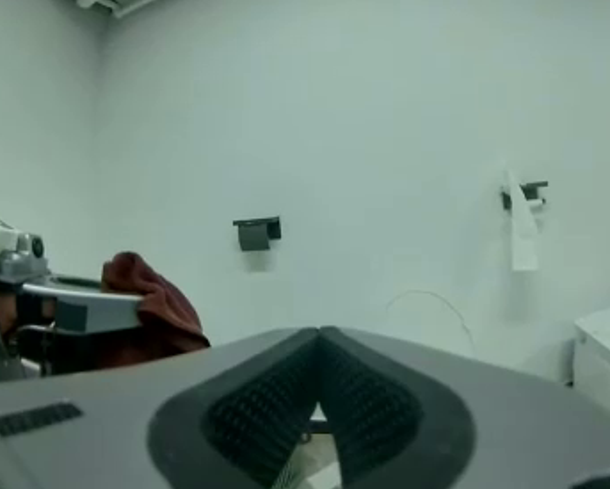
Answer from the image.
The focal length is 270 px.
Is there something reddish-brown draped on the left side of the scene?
Yes, there is something reddish-brown draped there.
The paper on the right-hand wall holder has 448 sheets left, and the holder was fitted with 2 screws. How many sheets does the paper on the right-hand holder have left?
It has 448 sheets left.
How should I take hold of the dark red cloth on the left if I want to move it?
Pinch a loose fold and lift gently
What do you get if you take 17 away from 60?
43
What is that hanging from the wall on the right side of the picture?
It is a strip of white paper hanging from a dark wall-mounted holder.
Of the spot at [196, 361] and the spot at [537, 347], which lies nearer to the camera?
The spot at [196, 361]
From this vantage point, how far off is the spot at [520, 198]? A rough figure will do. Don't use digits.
Eighty-four centimetres
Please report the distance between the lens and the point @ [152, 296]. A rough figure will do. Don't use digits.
Twenty centimetres
